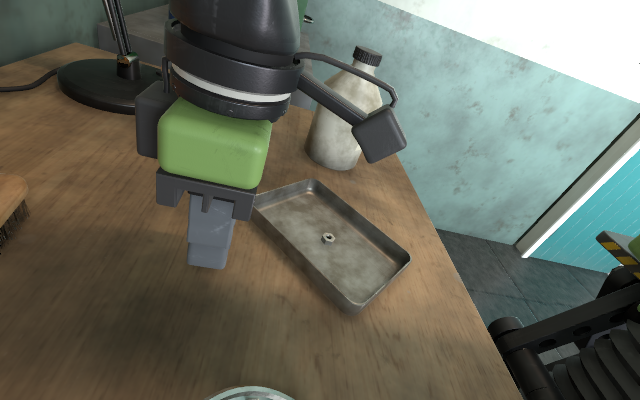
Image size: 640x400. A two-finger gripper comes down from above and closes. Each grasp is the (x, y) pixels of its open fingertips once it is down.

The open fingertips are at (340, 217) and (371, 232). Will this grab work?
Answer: No

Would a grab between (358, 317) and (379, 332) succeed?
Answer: No

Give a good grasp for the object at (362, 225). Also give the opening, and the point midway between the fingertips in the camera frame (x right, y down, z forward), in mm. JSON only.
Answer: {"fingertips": [[366, 287], [385, 307]], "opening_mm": 25, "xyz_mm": [53, 93, 291]}

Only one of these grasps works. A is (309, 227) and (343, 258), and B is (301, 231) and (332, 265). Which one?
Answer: A

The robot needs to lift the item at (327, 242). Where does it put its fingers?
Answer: [[311, 235], [341, 250]]

